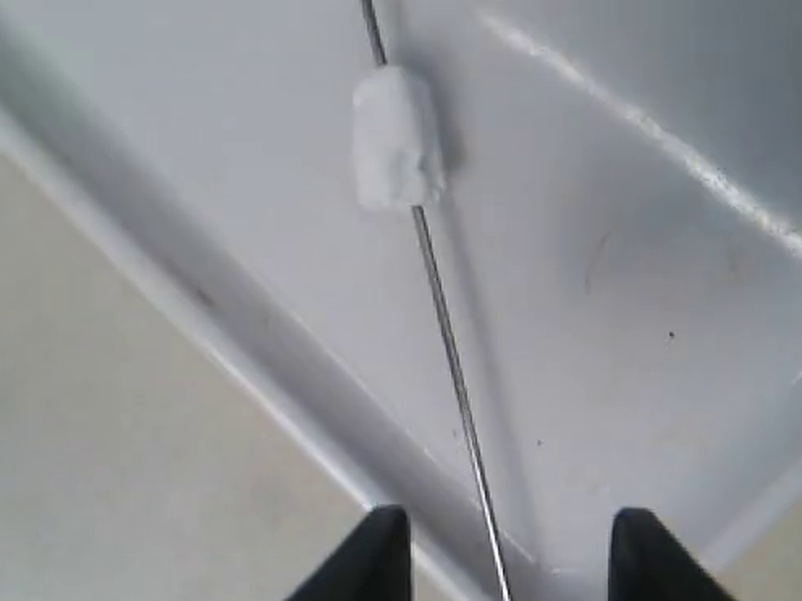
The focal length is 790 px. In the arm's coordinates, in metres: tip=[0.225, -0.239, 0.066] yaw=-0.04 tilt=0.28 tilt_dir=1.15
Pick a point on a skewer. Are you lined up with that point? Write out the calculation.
Skewer: pixel (461, 390)
Spot straight below the gripper: (481, 457)
Gap right in the picture ≈ -0.005 m
Gap up in the picture ≈ 0.016 m
Picture right, in the arm's axes = (cos(yaw), sin(yaw)) = (cos(-0.04), sin(-0.04)) = (0.999, -0.040)
Picture up, in the arm's axes = (-sin(yaw), cos(yaw)) = (0.040, 0.999)
Move = gap right × picture right + gap up × picture up = -0.005 × (0.999, -0.040) + 0.016 × (0.040, 0.999) = (-0.004, 0.016) m
New position = tip + move = (0.225, -0.239) + (-0.004, 0.016) = (0.221, -0.223) m
Distance to move = √((-0.004)² + 0.016²) = 0.016 m
Lined up (within 0.02 m)? 0.016 < 0.02, so yes
